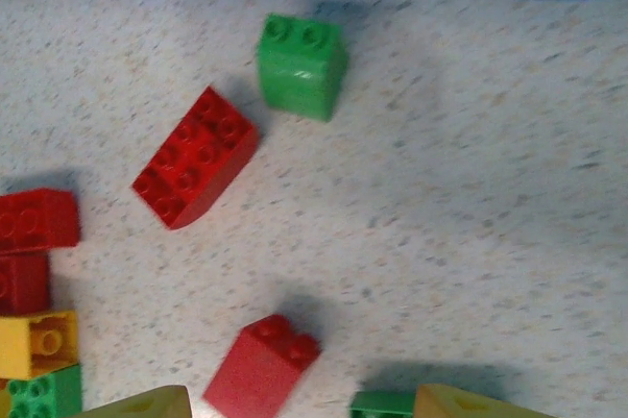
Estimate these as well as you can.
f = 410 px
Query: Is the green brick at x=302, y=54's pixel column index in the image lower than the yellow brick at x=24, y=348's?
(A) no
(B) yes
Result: A
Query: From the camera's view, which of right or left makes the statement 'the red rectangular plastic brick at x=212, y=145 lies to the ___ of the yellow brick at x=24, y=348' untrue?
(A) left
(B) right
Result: A
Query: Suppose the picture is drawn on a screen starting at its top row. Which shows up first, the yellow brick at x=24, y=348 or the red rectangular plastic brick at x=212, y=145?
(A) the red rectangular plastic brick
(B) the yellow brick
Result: A
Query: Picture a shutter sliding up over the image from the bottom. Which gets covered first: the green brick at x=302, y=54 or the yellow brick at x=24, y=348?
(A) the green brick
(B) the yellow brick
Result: B
